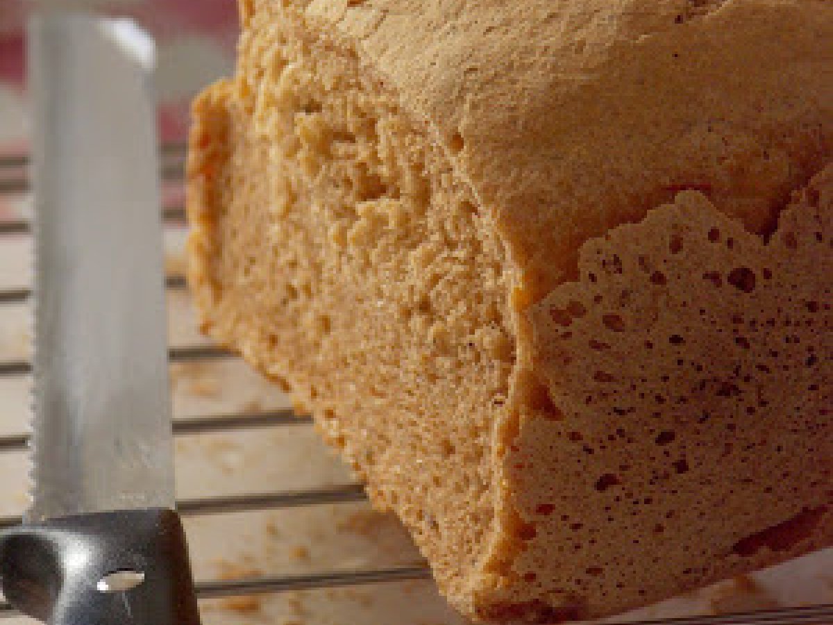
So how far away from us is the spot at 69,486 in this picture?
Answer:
~54.5 cm
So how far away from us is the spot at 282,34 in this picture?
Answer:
~56.6 cm
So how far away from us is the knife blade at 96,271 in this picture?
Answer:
~60.5 cm
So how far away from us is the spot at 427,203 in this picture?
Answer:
~52.5 cm
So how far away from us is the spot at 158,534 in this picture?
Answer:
~50.7 cm
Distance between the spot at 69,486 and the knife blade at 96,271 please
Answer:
~7.6 cm
